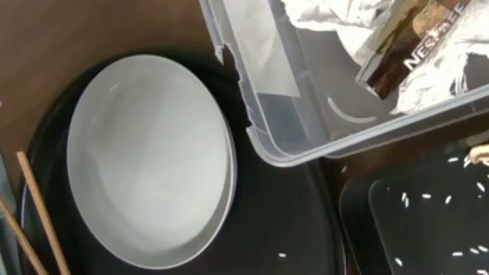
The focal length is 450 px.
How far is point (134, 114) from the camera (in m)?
0.415
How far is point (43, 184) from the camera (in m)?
0.467
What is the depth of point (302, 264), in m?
0.361
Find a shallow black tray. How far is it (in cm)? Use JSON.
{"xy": [414, 234], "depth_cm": 32.3}
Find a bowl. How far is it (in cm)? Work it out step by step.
Location: (152, 165)
Edges: (151, 56), (151, 268)
Span in pixels = 268 − 56 = 212 px
True span ≈ 18.8 cm
Distance from the camera = focal length × true span / span in pixels = 450 × 18.8 / 212 = 39.9 cm
